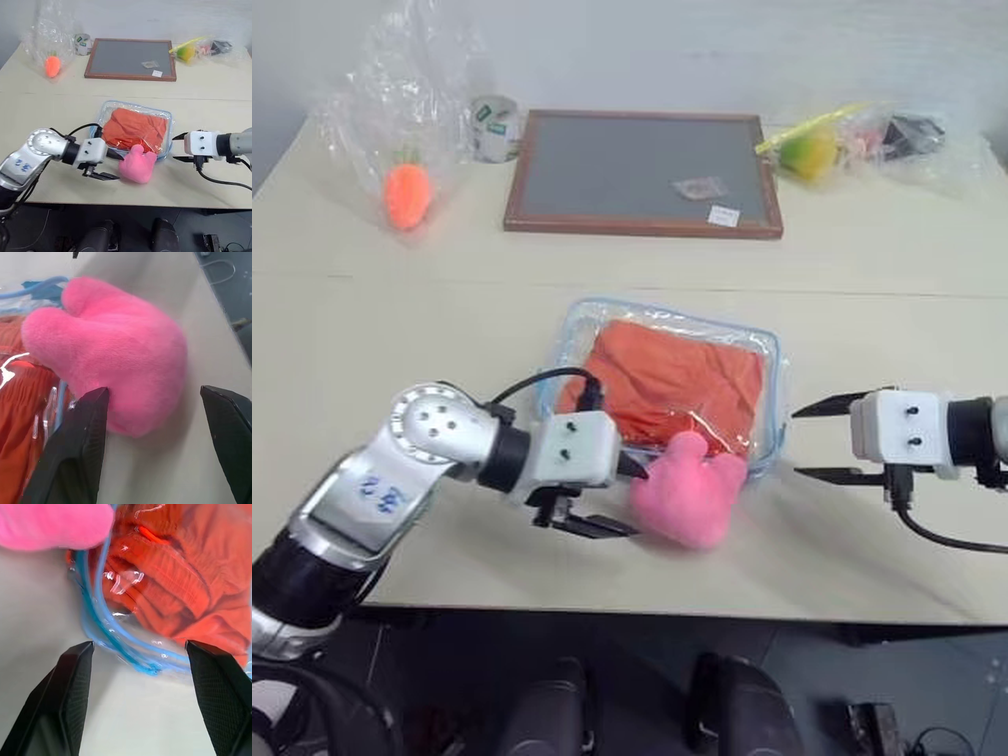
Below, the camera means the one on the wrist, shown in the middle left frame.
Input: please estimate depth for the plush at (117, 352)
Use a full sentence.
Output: From the lens, the plush at (117, 352) is about 10 centimetres away.
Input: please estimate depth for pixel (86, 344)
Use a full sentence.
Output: From the lens, pixel (86, 344) is about 11 centimetres away.
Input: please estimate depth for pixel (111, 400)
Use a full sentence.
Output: From the lens, pixel (111, 400) is about 11 centimetres away.
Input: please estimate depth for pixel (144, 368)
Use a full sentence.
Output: From the lens, pixel (144, 368) is about 10 centimetres away.
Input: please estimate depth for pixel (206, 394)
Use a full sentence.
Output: From the lens, pixel (206, 394) is about 9 centimetres away.
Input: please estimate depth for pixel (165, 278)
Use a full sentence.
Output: From the lens, pixel (165, 278) is about 24 centimetres away.
